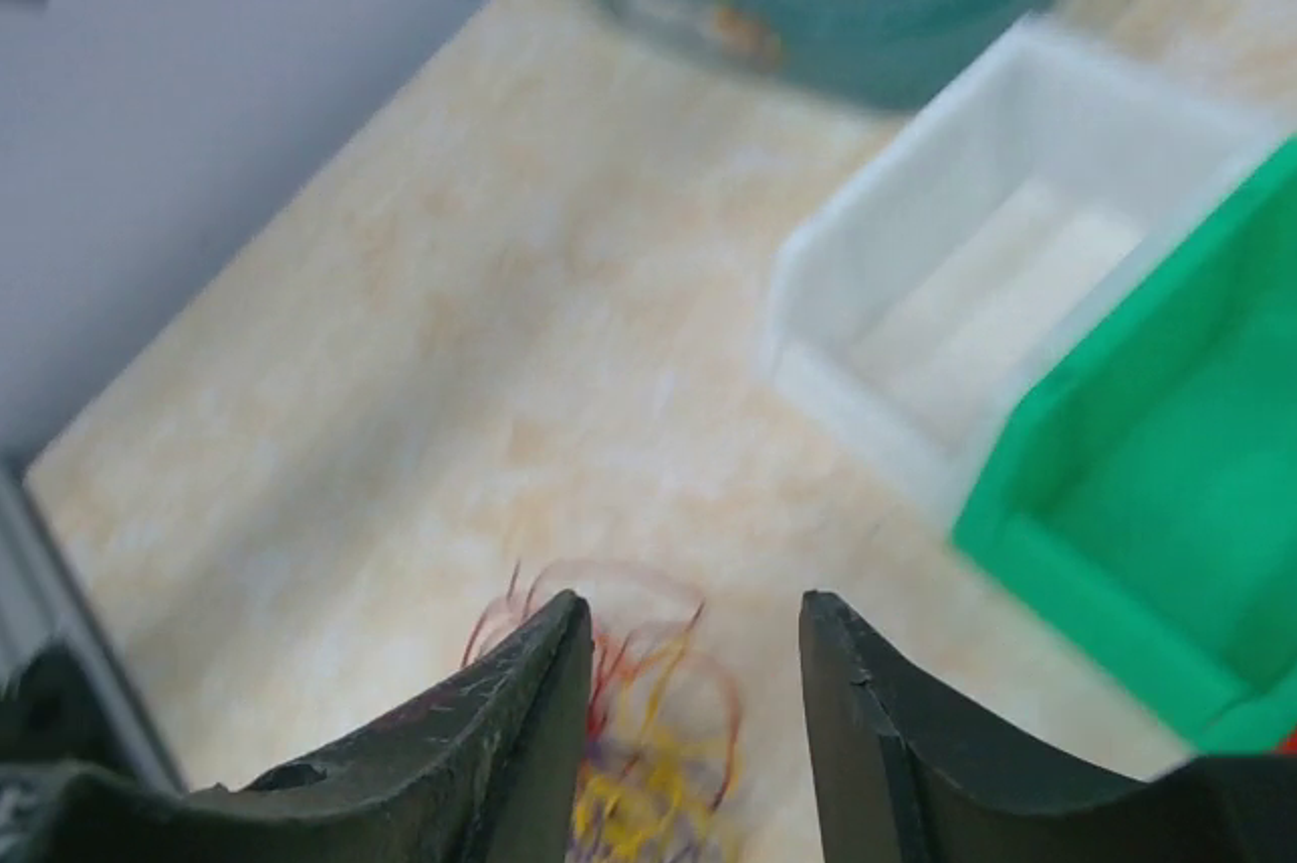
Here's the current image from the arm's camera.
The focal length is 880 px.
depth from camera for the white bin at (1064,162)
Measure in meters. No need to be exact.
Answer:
0.39 m
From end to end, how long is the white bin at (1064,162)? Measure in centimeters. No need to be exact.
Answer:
18 cm
